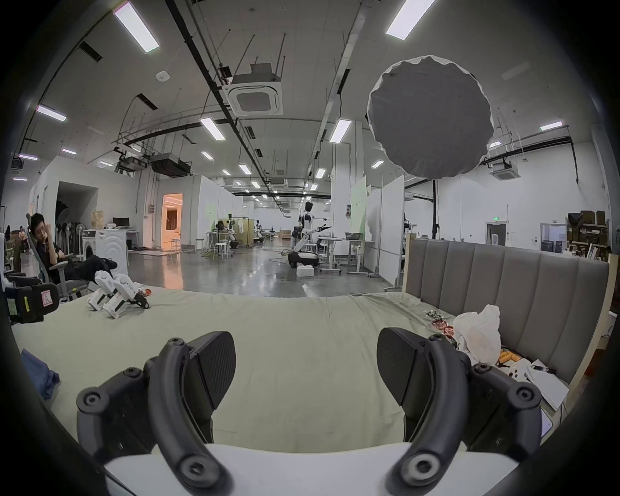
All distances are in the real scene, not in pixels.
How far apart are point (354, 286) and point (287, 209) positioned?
5.178 meters

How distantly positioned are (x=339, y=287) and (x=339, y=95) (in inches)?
198.33

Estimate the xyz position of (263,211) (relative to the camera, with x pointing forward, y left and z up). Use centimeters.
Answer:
(716.2, 190.1, 151.3)

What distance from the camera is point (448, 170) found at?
0.922m

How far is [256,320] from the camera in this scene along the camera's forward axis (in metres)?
0.700

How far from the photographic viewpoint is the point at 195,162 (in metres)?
6.005

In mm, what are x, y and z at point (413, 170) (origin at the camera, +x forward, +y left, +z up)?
(1059, -702, 530)

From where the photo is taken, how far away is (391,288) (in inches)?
101.48

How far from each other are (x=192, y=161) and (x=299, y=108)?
4.643m

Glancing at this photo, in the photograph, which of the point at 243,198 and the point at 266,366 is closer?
the point at 266,366

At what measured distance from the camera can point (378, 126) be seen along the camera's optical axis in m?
0.962

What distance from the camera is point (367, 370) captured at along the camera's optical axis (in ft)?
1.364

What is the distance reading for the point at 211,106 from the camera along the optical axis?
3.491 m

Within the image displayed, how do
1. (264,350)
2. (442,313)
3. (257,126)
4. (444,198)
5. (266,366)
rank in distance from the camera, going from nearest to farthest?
1. (266,366)
2. (264,350)
3. (442,313)
4. (257,126)
5. (444,198)

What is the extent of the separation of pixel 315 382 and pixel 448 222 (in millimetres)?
8767

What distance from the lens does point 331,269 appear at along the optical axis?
3869 mm

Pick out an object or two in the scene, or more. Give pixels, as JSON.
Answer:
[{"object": "blue cloth", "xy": [38, 373]}]
